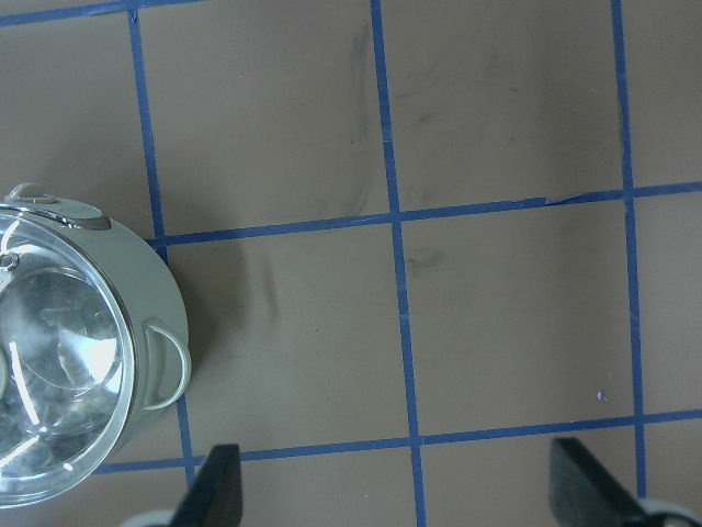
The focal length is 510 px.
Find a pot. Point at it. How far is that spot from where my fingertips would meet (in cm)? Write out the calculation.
Where the fingertips would meet: at (391, 450), depth ≈ 16.0 cm
Pot: at (95, 357), depth ≈ 48.7 cm
Ahead = object depth - fingertip depth = 48.7 - 16.0 = 32.7 cm
Right of the fingertips ≈ -26.3 cm
Down from the fingertips ≈ 3.3 cm
Distance = √(ahead² + right² + down²) = √(32.7² + (-26.3)² + 3.3²) = 42.1 cm
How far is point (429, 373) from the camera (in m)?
0.533
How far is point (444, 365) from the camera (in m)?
0.532
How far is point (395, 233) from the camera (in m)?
0.521
